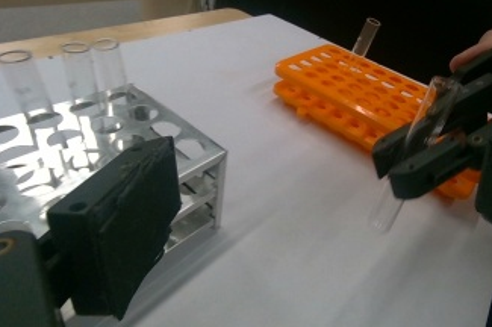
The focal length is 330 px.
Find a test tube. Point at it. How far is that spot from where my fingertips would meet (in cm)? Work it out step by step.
Where the fingertips would meet: at (322, 151), depth: about 11.2 cm
Test tube: at (18, 68), depth: about 17.0 cm
Forward = object depth - fingertip depth = 17.0 - 11.2 = 5.8 cm
Right of the fingertips: about -15.3 cm
Down from the fingertips: about -4.2 cm
Distance = sqrt(forward^2 + right^2 + down^2) = sqrt(5.8^2 + (-15.3)^2 + (-4.2)^2) = 16.9 cm
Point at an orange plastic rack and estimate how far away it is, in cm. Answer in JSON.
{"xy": [344, 93], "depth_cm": 35.5}
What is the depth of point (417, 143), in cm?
17.6
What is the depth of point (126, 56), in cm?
41.6
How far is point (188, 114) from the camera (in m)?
0.348
